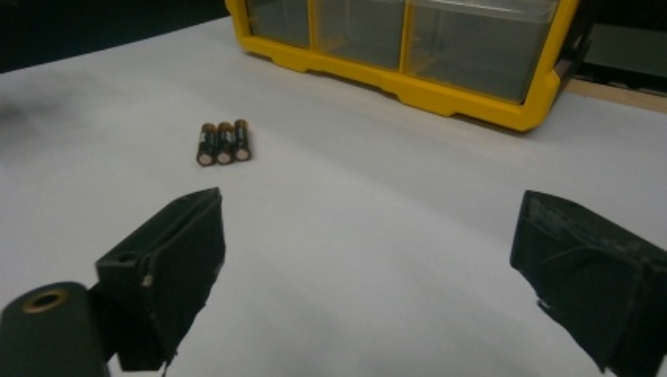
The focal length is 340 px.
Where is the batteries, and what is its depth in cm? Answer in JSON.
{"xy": [222, 142], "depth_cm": 28.7}
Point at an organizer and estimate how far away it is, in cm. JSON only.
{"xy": [441, 54], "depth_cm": 31.0}
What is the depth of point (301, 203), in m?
0.248
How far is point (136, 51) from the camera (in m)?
0.516
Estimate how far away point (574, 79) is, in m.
0.388
